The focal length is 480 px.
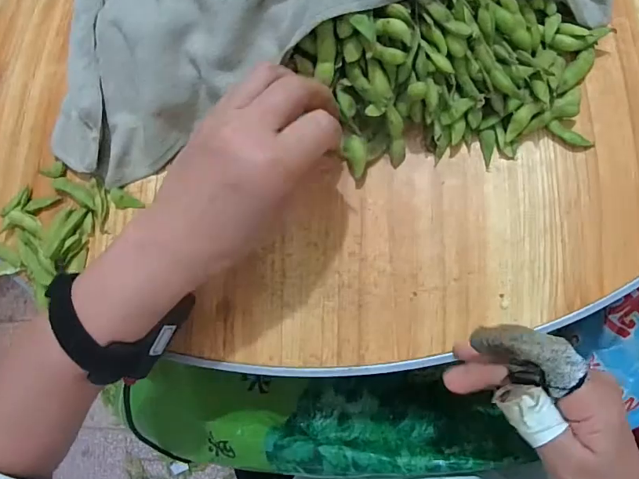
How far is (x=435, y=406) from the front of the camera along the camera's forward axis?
1.364ft

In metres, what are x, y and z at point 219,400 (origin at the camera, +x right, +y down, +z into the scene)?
(-0.090, 0.143, 0.404)

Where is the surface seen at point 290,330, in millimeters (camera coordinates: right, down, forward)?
(-20, 61, 317)

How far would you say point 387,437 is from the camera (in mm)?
392

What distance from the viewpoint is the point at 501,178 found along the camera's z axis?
1.006 ft

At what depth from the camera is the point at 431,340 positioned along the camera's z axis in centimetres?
30.0

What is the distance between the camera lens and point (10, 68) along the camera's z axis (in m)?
0.407

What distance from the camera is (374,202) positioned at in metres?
0.320

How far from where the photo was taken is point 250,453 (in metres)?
0.359

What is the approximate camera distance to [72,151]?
0.361 metres

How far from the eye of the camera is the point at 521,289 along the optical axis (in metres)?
0.294

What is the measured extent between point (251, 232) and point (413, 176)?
0.436ft

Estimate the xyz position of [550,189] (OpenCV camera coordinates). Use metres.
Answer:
(0.156, -0.034, 0.299)
